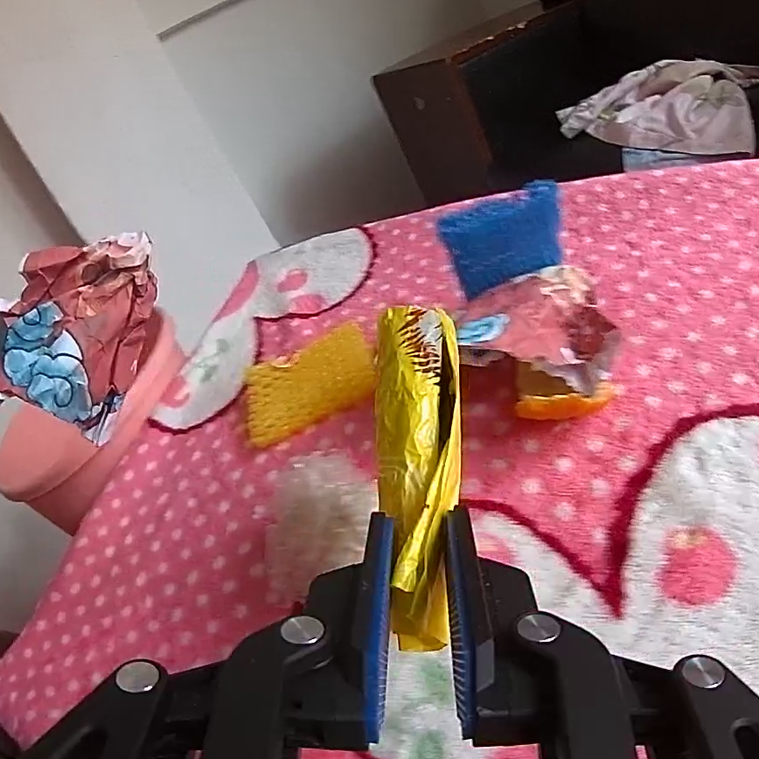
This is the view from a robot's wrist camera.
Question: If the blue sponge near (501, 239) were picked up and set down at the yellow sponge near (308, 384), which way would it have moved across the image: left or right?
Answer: Left.

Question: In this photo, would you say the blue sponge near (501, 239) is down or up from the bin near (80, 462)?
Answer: Up.

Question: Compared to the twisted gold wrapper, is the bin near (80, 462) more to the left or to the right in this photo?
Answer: Left.

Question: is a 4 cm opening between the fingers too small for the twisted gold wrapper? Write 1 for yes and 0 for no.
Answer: 0

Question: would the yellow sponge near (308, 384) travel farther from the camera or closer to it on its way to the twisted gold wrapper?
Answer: Closer.

